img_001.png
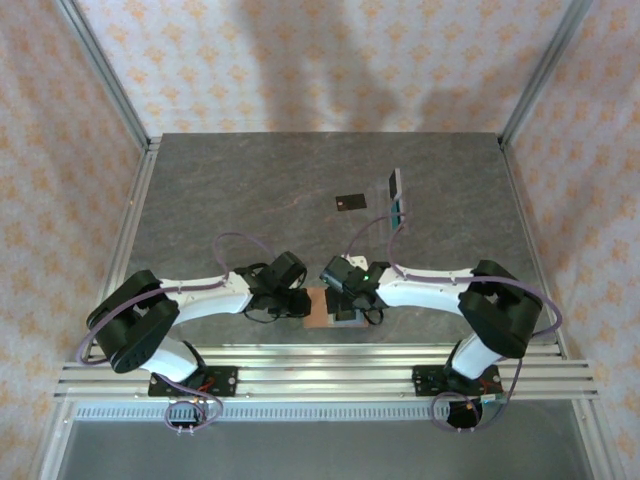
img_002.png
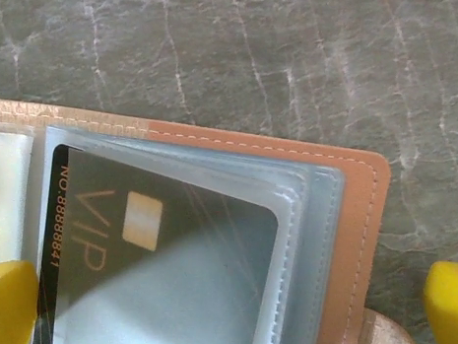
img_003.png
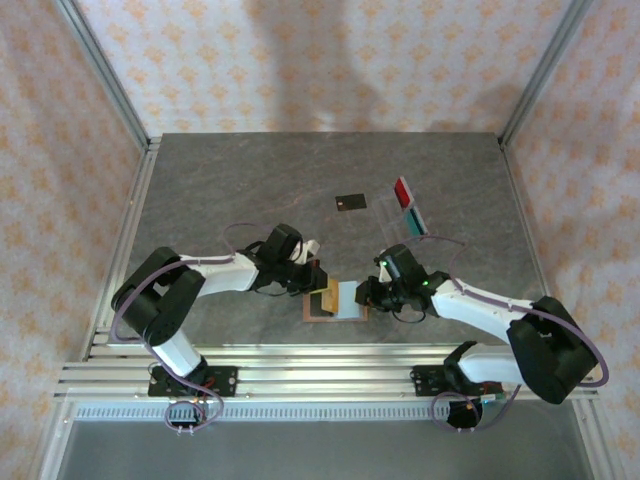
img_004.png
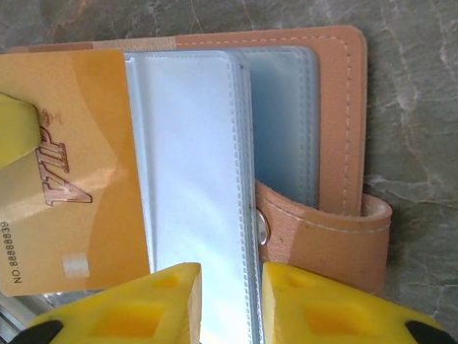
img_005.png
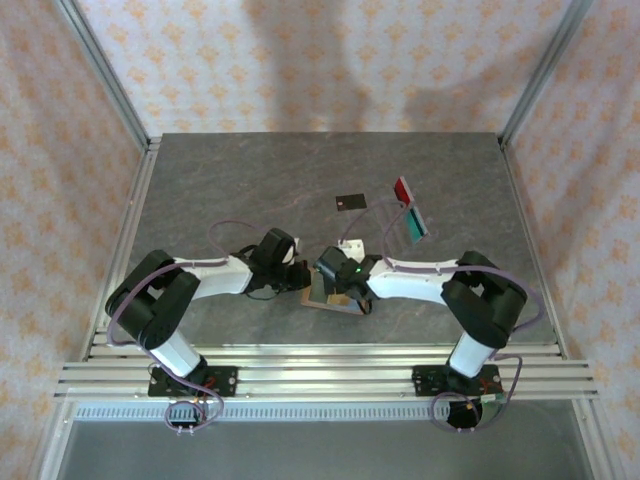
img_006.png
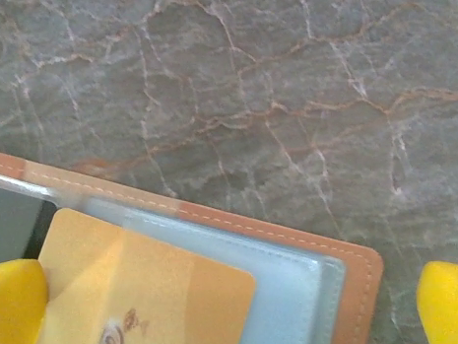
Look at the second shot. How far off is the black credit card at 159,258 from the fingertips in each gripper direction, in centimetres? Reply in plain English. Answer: Expressed in the hand's own frame, the displacement to the black credit card at 159,258 is 1.7 cm to the left, 1.0 cm up and 0.3 cm back.
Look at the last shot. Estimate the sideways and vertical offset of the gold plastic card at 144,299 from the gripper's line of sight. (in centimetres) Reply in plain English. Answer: For the TCP to aim directly at the gold plastic card at 144,299, the required in-plane correction is 2.3 cm to the left and 0.8 cm down.
